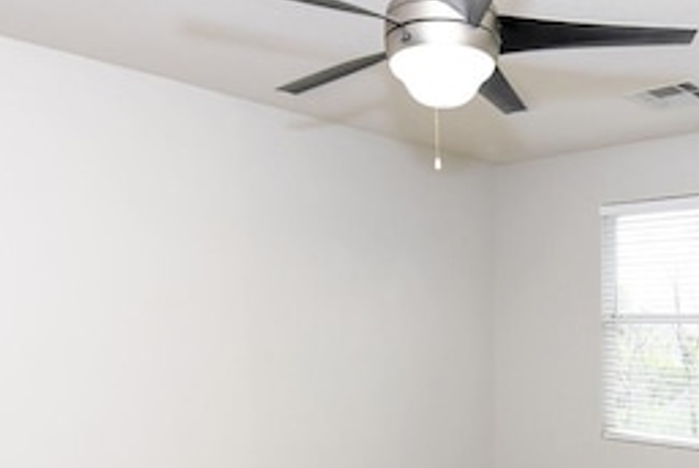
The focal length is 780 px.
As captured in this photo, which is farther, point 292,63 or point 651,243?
point 651,243

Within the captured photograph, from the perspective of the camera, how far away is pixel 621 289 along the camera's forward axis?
15.6ft

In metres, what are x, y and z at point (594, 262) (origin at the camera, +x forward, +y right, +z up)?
(4.83, 1.58, -0.18)

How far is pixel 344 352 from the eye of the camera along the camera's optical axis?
4493mm

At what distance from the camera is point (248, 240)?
4.14 m

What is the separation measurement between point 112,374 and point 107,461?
1.25 feet

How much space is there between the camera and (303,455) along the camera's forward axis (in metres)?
4.24

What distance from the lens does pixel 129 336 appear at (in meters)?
3.68

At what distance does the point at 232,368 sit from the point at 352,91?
1.49 meters

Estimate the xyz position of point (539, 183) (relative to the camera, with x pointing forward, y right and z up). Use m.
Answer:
(5.20, 1.30, 0.33)

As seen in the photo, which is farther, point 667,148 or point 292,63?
point 667,148

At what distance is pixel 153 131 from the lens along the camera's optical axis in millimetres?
3862

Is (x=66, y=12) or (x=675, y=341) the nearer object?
(x=66, y=12)

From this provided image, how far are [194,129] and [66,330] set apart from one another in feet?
3.68

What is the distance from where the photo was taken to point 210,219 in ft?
13.2

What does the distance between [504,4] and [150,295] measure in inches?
81.2

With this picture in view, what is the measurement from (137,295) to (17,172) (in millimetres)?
679

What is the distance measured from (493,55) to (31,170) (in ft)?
7.23

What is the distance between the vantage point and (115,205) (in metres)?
3.71

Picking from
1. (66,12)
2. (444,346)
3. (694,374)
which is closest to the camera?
(66,12)

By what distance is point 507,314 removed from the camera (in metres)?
5.30

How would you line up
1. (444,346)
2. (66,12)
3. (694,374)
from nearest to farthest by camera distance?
1. (66,12)
2. (694,374)
3. (444,346)

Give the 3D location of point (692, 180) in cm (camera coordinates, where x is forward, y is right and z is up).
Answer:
(436, 202, 32)
